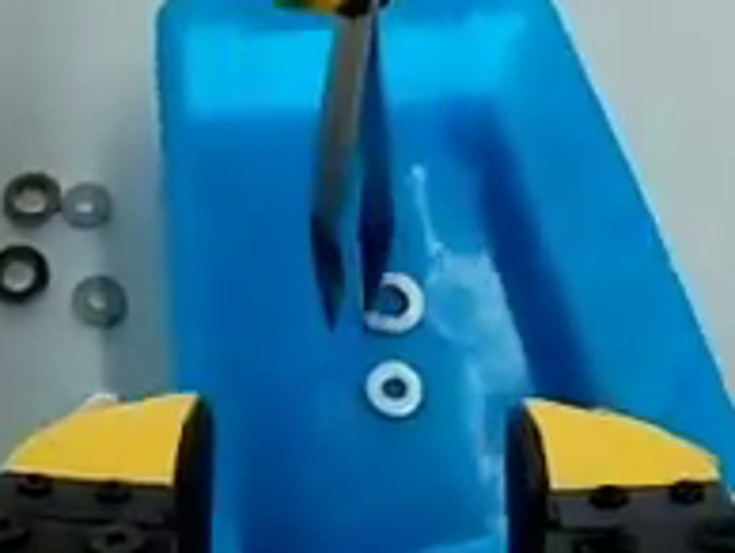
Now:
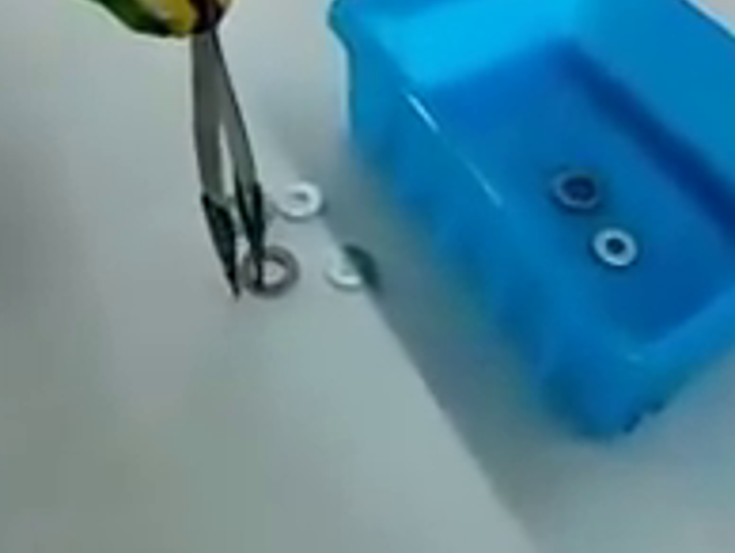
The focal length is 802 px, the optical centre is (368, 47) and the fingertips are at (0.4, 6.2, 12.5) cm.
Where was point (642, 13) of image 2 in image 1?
[559, 105]
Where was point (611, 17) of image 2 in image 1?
[532, 97]
